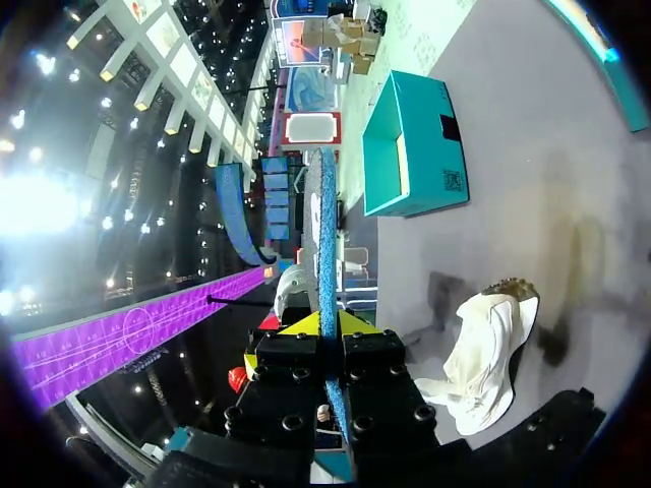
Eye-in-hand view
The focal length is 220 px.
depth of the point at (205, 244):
23 feet.
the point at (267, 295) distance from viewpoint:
25 feet.
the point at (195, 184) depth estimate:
20 feet.
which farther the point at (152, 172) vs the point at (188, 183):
The point at (188, 183).
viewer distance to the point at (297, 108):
22 feet.
